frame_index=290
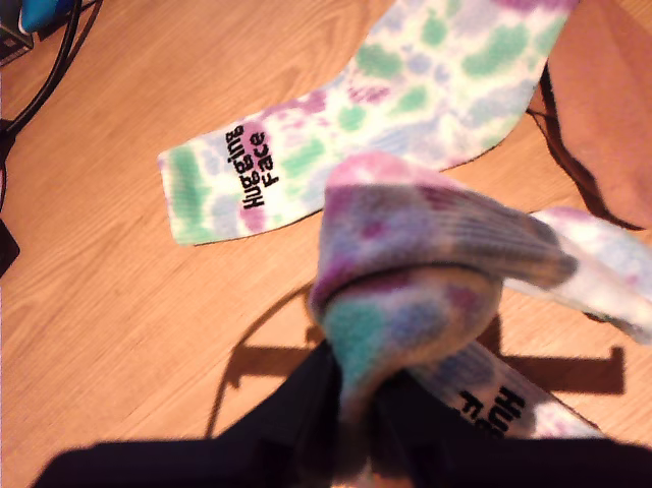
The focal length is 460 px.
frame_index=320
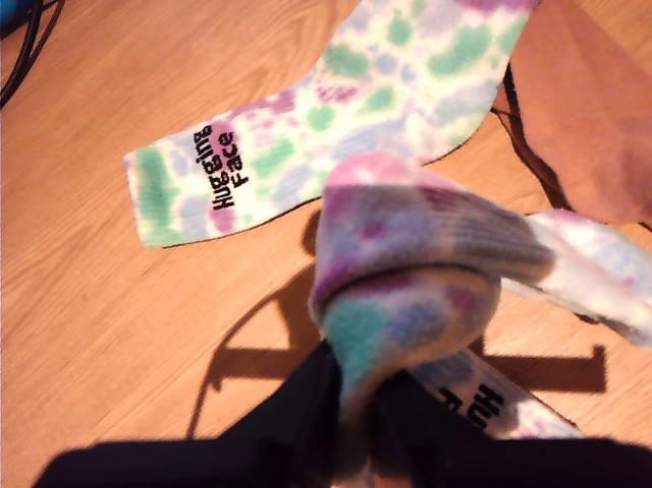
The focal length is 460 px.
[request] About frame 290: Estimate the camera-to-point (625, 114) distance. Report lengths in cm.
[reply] 20.3
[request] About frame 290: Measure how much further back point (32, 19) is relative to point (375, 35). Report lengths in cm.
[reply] 9.4
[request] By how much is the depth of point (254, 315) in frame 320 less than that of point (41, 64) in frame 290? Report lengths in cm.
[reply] 9.3
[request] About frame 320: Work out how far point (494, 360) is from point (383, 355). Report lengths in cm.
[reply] 14.3
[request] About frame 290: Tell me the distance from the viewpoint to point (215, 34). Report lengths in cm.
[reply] 30.5
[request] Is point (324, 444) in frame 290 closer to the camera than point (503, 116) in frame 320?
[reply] Yes.
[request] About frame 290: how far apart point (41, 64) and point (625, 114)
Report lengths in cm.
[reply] 38.2
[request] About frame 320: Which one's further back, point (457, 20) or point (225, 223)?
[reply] point (225, 223)
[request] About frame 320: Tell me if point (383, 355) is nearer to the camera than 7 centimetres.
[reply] No.
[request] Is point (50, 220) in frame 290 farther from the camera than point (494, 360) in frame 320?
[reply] Yes.
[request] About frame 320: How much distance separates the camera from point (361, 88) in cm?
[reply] 24.8
